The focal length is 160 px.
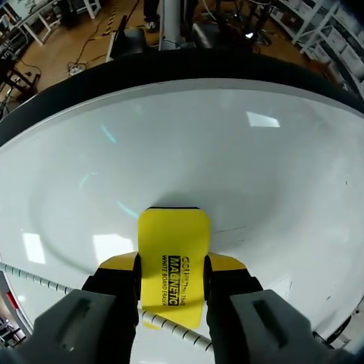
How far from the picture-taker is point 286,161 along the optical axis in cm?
13.8

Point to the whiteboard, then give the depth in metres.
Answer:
[229, 152], 0.137 metres

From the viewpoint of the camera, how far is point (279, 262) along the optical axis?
12.8cm

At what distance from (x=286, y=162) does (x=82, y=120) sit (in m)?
0.216

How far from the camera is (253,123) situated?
0.141m

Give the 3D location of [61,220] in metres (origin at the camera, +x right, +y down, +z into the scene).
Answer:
(-0.122, 0.039, 0.126)

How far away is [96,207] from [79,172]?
38mm

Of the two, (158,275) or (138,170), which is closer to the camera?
(158,275)

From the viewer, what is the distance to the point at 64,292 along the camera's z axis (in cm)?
11.4

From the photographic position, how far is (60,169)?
5.14 inches

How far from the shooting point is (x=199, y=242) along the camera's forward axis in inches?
3.77

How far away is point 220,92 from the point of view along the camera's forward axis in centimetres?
14.3

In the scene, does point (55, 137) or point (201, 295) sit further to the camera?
point (55, 137)

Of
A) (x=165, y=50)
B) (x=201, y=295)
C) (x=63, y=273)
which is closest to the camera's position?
(x=201, y=295)

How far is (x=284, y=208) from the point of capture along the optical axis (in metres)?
0.134

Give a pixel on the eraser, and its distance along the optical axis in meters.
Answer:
(172, 254), 0.093 meters

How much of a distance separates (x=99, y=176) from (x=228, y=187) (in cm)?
11.6

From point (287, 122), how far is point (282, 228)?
0.375 feet

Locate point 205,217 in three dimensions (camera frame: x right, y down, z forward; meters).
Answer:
(0.015, 0.023, 0.099)
